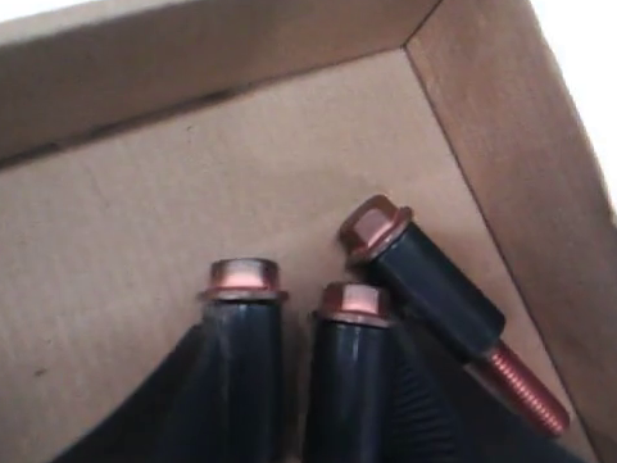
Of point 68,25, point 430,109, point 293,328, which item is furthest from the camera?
point 430,109

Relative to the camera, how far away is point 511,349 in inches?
6.13

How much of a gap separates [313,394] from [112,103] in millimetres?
74

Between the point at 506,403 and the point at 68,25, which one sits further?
the point at 506,403

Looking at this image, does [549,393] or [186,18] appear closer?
[186,18]

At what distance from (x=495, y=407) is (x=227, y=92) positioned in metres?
0.099

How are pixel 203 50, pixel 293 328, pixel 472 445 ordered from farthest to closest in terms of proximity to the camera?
pixel 293 328
pixel 203 50
pixel 472 445

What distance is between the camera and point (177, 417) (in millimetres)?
85

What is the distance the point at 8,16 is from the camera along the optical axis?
0.143m

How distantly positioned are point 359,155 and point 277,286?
51 mm

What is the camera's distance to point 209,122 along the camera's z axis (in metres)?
0.152

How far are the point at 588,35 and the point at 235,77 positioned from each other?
0.112 m

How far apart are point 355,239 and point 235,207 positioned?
1.17 inches

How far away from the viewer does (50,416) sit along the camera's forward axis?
131 mm

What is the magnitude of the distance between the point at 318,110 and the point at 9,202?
75 millimetres

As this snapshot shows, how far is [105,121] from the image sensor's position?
0.141 m

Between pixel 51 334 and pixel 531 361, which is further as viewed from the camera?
pixel 531 361

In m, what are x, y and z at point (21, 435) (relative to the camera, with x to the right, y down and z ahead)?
(-0.057, 0.041, 0.129)

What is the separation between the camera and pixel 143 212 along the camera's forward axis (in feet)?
0.473

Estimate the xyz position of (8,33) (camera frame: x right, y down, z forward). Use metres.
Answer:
(-0.047, -0.031, 0.099)

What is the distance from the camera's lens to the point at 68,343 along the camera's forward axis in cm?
13.5

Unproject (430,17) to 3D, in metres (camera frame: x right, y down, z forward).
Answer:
(0.030, -0.053, 0.154)

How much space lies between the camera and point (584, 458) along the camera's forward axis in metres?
0.162
